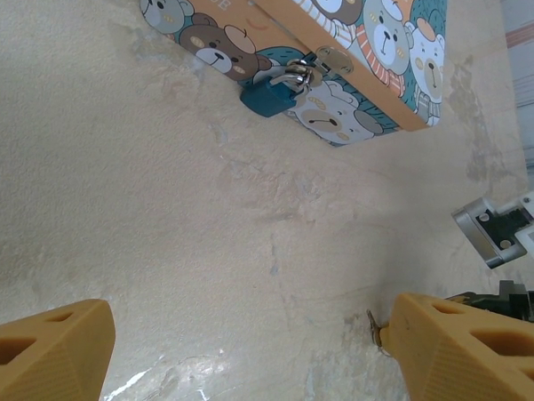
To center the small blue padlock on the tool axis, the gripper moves 0.4 inches to the right and 1.2 inches up.
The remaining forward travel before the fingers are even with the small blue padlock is 5.3 inches.
